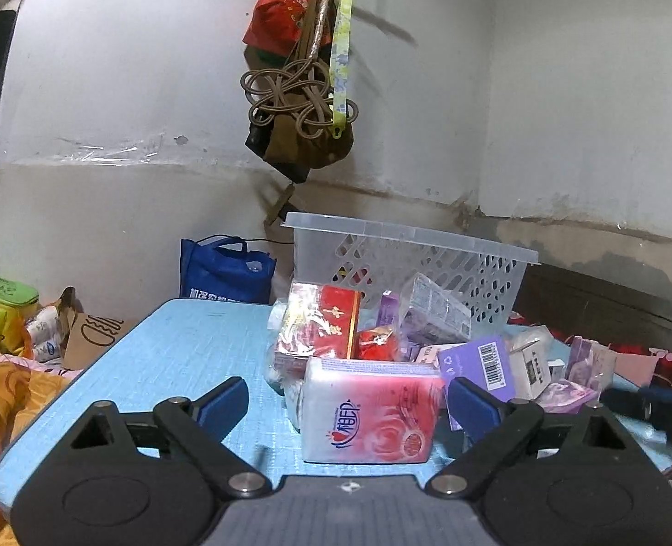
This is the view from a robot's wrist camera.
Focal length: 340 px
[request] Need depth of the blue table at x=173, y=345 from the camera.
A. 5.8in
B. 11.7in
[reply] B. 11.7in
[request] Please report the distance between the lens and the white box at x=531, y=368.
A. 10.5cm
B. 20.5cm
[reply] B. 20.5cm
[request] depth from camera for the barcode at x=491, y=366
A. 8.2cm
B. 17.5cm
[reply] B. 17.5cm
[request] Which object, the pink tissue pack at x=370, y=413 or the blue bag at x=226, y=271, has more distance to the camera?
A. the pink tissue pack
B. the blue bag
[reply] B. the blue bag
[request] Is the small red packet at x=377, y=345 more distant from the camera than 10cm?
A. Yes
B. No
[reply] A. Yes
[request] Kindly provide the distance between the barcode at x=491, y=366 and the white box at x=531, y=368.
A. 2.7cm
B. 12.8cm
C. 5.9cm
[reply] C. 5.9cm
